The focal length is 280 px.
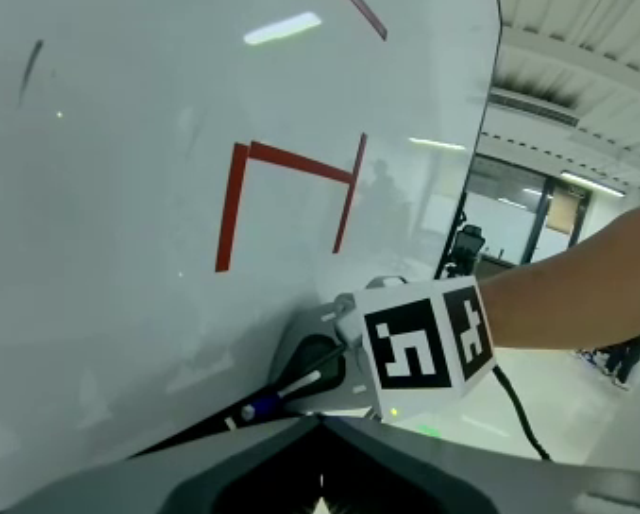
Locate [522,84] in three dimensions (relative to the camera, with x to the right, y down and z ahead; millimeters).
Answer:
(1990, -1764, 2286)

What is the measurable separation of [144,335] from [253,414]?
0.146m

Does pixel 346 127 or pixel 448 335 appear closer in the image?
pixel 448 335

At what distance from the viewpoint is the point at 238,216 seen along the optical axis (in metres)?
0.179

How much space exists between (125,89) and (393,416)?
231 millimetres

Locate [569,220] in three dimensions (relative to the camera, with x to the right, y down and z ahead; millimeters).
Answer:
(3865, -649, 3609)

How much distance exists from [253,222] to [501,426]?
2.790 metres

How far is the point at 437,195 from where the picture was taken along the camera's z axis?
1.838ft

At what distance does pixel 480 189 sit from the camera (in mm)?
4033

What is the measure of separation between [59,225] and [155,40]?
0.091m

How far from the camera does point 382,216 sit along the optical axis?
1.195 feet

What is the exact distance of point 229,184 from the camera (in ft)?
0.539

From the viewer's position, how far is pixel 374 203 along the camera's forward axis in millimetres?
335

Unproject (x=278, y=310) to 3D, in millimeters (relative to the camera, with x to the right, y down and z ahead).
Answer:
(-37, 48, 247)

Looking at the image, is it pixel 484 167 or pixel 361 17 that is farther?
pixel 484 167

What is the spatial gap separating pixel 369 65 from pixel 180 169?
200mm

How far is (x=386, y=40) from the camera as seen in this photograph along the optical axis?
241 mm

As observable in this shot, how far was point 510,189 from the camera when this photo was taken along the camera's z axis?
3.871 m

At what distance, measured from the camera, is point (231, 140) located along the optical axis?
15.5 centimetres

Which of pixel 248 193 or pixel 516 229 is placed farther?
pixel 516 229

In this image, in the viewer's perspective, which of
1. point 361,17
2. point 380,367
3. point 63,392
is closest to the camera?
point 63,392

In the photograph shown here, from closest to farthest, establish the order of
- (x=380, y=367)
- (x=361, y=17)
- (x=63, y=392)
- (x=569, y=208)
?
(x=63, y=392), (x=380, y=367), (x=361, y=17), (x=569, y=208)
